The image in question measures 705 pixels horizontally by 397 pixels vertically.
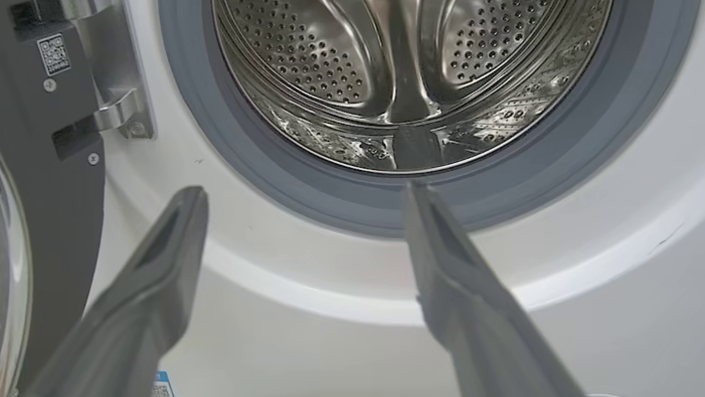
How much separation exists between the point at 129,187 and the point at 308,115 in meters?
0.417

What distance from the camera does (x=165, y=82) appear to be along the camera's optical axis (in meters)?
0.347

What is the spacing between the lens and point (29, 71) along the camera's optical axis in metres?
0.257

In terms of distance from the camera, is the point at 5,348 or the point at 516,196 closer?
the point at 5,348

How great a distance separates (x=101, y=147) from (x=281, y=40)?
0.456 m

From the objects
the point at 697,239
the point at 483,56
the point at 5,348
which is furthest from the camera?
the point at 483,56

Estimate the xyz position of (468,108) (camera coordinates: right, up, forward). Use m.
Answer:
(0.173, 0.138, 0.764)

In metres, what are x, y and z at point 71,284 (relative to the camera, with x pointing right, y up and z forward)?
(-0.187, -0.058, 0.320)

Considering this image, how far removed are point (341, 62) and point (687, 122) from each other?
1.568 feet

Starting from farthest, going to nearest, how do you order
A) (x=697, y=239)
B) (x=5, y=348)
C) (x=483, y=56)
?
(x=483, y=56)
(x=697, y=239)
(x=5, y=348)

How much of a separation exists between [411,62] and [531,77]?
0.565 ft

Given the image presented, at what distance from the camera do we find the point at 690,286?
0.414 metres

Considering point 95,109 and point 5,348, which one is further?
point 95,109

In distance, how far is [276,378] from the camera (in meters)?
0.502

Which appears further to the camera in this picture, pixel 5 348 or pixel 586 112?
pixel 586 112

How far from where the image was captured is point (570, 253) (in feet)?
1.386

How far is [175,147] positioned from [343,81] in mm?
419

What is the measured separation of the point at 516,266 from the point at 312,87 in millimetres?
444

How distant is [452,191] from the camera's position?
1.395 ft

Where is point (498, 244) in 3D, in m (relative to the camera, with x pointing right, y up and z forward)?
(0.118, -0.038, 0.420)

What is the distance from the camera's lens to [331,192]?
1.331 ft

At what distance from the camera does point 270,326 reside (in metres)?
0.456

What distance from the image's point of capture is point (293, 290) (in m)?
0.445
